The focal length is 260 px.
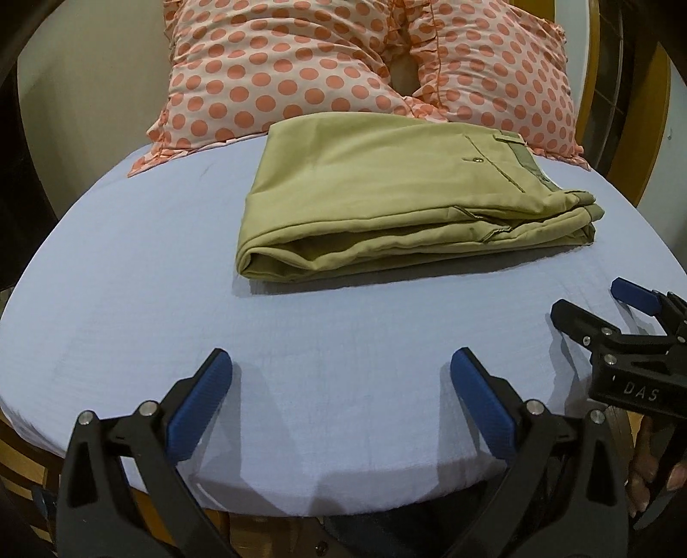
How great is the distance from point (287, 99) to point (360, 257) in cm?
31.9

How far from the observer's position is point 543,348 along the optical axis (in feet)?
0.379

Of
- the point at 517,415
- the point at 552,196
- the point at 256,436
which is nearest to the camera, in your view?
the point at 517,415

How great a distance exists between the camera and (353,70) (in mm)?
328

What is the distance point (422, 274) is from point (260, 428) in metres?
0.120

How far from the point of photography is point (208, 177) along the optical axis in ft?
0.817

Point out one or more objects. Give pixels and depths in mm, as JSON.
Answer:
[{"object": "olive-khaki pants", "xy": [387, 193], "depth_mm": 152}, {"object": "lilac sheet", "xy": [129, 266], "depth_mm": 159}]

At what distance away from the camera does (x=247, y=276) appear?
0.455ft

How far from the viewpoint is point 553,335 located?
0.121m

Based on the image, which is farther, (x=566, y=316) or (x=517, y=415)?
(x=566, y=316)

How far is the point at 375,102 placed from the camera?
13.49 inches

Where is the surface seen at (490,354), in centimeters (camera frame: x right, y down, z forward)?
(7.6, 3.7, 11.6)

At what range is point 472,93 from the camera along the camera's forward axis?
0.328 metres

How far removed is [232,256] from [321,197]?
6.9 centimetres

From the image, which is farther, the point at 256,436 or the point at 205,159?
the point at 205,159

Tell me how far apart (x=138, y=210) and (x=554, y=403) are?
0.381 metres

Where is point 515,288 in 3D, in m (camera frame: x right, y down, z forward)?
(0.112, 0.004, 0.145)

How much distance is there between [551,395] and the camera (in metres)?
0.097
